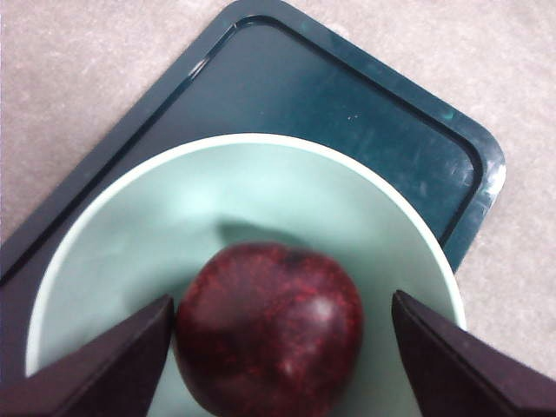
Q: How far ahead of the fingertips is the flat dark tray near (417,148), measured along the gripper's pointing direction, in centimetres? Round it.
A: approx. 9 cm
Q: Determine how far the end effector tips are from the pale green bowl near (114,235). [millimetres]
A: approx. 60 mm
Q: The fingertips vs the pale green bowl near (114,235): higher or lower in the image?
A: lower
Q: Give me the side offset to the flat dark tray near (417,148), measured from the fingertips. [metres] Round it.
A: 0.06 m right
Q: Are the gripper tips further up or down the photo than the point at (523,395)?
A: up
